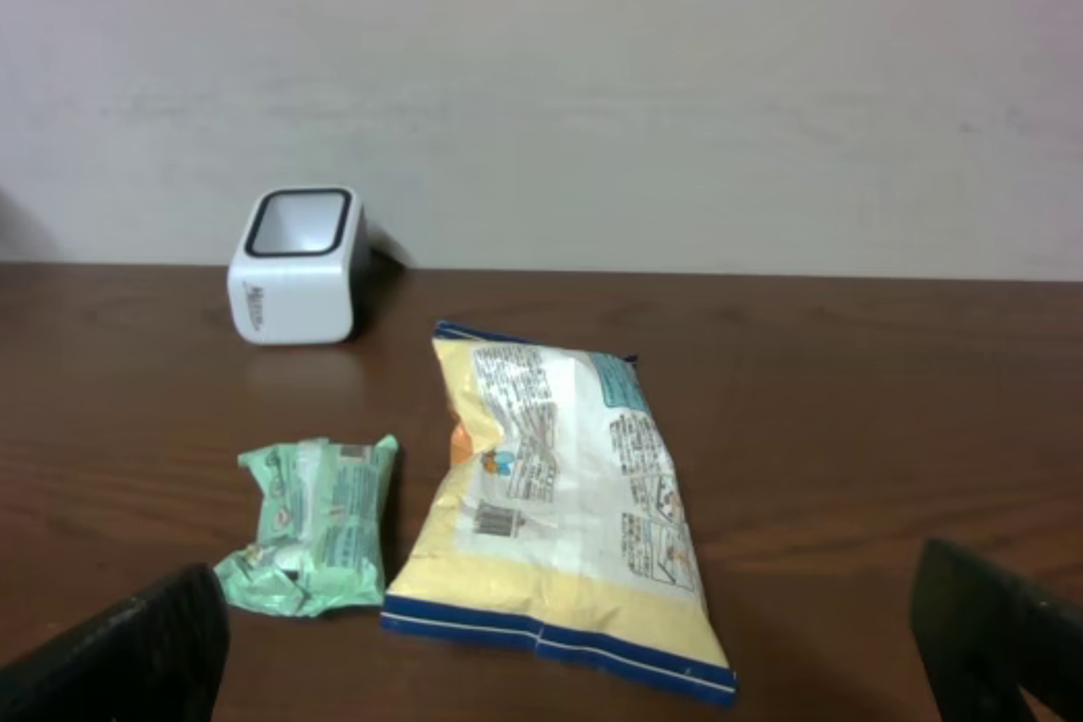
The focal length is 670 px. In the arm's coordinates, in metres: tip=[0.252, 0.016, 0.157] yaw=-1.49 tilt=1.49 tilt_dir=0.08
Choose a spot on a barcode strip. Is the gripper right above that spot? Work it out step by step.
Barcode strip: at (492, 518)
Spot straight below the gripper: below the picture
Error right in the picture ≈ -0.027 m
Error up in the picture ≈ 0.139 m
Picture right, in the arm's axes = (cos(yaw), sin(yaw)) = (cos(-1.49), sin(-1.49)) = (0.081, -0.997)
Picture up, in the arm's axes = (-sin(yaw), cos(yaw)) = (0.997, 0.081)
Move = error right × picture right + error up × picture up = -0.027 × (0.081, -0.997) + 0.139 × (0.997, 0.081) = (0.136, 0.038) m
New position = tip + move = (0.252, 0.016) + (0.136, 0.038) = (0.388, 0.054) m
Length of the move = √(0.136² + 0.038²) = 0.141 m
Lined up (within 0.02 m)? 0.141 ≥ 0.02, so no
